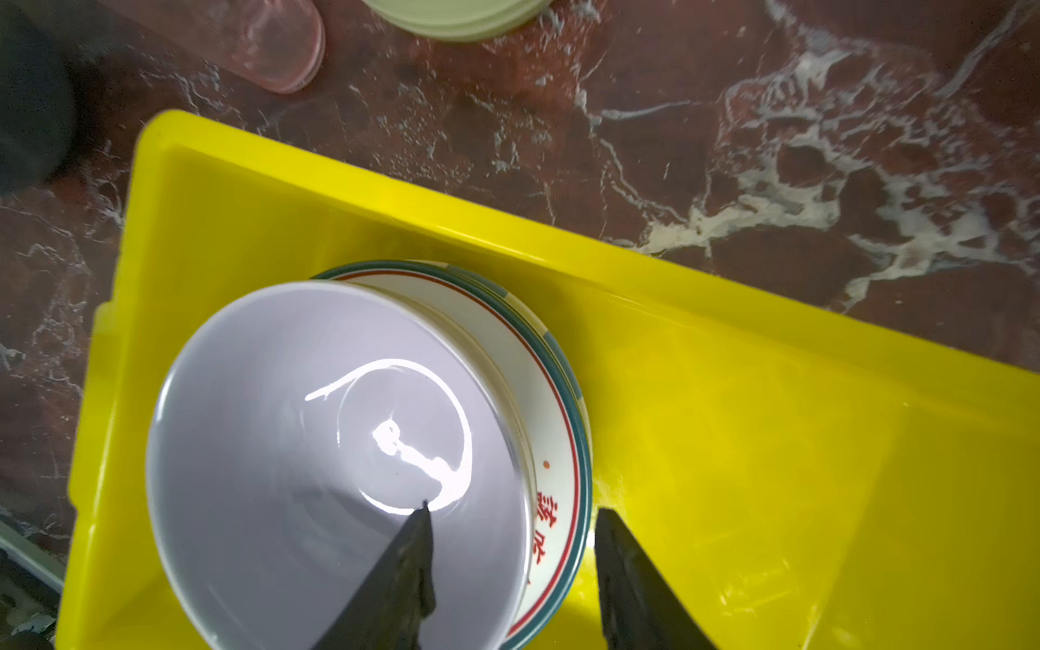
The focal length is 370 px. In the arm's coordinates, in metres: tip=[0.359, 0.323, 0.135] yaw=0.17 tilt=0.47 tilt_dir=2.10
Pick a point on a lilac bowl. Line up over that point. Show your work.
Lilac bowl: at (314, 450)
Going straight down, the gripper lands at: (520, 480)
Gap right in the image ≈ -0.111 m
Gap up in the image ≈ -0.015 m (measured in the arm's xy plane; from this camera angle, the point appears above the landing spot)
Image right, in the arm's axes = (cos(yaw), sin(yaw)) = (cos(0.17), sin(0.17)) = (0.986, 0.169)
Image up, in the arm's axes = (-sin(yaw), cos(yaw)) = (-0.169, 0.986)
Move = gap right * image right + gap up * image up = -0.111 * (0.986, 0.169) + (-0.015) * (-0.169, 0.986) = (-0.107, -0.034) m
Goal = tip + move = (0.359, 0.323) + (-0.107, -0.034) = (0.252, 0.289) m
Distance to move = sqrt((-0.107)^2 + (-0.034)^2) = 0.112 m
Lined up to begin with (within 0.02 m)? 0.112 >= 0.02, so no
